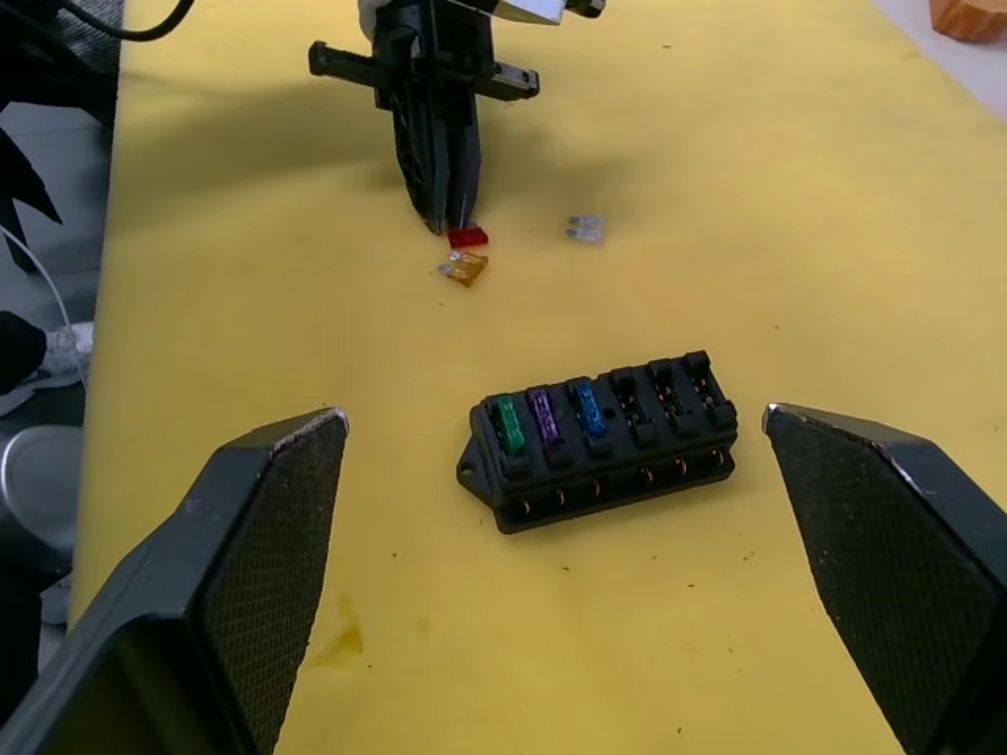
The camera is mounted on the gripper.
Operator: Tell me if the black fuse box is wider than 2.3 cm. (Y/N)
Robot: Y.
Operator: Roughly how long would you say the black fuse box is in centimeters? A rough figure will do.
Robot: 10 cm.
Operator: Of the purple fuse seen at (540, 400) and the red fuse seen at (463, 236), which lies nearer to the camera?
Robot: The purple fuse.
